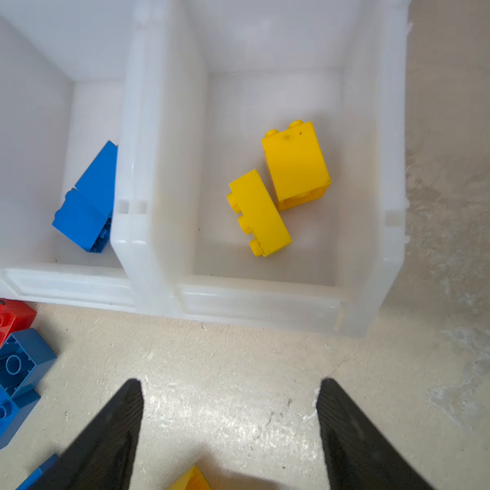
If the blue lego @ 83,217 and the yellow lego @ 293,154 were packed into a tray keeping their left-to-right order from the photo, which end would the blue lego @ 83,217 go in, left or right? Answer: left
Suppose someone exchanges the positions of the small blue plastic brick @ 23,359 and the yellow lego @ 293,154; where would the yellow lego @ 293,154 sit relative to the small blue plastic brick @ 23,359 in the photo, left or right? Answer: left
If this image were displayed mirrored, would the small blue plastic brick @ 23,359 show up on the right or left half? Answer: right
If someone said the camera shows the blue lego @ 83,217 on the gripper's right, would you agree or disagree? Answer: disagree
